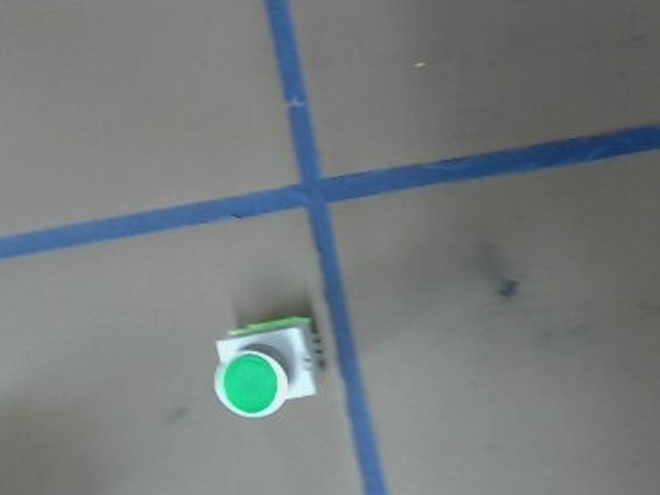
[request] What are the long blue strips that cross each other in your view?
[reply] Blue tape
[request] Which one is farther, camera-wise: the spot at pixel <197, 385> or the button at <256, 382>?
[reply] The spot at pixel <197, 385>
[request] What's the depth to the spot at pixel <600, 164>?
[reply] 13.9 inches
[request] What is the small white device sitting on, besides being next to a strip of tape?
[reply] A grey-brown flat surface
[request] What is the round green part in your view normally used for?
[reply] Pressing to trigger something
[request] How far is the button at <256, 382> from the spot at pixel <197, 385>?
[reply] 3.0 inches
